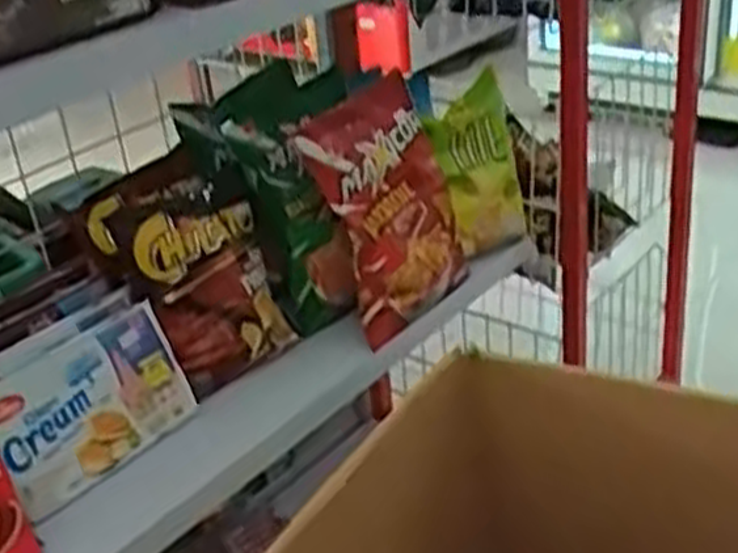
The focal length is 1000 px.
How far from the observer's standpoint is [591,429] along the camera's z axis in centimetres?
72.0

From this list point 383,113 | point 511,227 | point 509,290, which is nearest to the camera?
point 383,113

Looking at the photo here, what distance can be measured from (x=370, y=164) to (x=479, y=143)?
0.683 feet

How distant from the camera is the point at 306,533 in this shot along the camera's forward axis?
0.653 m

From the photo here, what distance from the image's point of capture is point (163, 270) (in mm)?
994

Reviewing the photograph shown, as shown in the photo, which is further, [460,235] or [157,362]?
[460,235]

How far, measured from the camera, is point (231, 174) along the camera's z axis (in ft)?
3.653

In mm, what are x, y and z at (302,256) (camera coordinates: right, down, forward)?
(-74, -23, 1118)

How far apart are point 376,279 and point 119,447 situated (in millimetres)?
314

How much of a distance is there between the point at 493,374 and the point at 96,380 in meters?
0.417

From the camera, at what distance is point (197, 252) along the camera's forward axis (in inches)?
40.42

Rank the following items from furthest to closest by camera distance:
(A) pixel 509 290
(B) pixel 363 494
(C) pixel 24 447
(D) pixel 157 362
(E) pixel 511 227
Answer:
(A) pixel 509 290
(E) pixel 511 227
(D) pixel 157 362
(C) pixel 24 447
(B) pixel 363 494

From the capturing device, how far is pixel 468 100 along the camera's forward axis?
1185 mm

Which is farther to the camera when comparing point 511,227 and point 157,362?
point 511,227

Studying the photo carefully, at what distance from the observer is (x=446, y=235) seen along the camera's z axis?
1115 millimetres

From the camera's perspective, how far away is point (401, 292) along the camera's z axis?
3.525 ft

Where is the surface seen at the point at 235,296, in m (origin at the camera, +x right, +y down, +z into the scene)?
(-0.137, 0.021, 1.032)

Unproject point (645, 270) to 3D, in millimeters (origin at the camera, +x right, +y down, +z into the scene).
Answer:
(427, -9, 1544)

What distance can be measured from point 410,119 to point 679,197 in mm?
639

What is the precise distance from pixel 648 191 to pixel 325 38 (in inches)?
21.72

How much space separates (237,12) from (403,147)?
0.996 ft

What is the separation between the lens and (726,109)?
251.6cm
